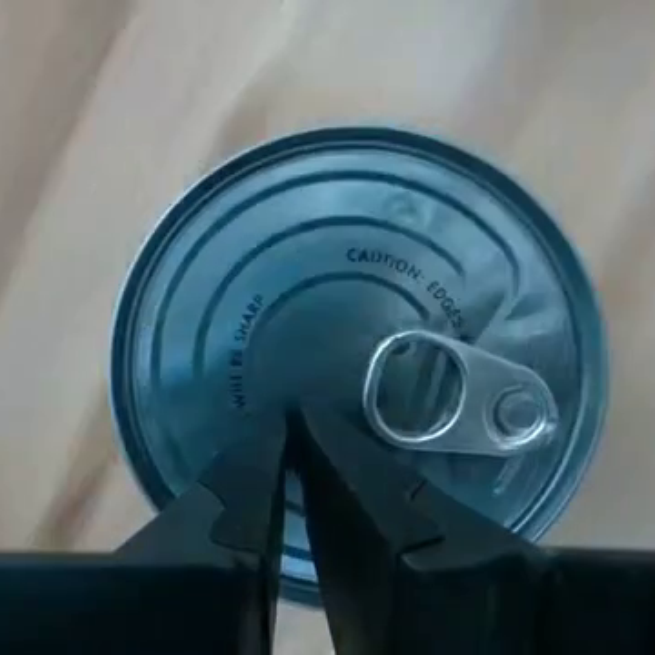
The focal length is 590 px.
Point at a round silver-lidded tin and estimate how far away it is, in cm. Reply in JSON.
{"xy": [353, 237], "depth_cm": 10.8}
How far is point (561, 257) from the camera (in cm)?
10.6
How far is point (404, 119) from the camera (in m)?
0.119
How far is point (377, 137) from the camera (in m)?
0.106
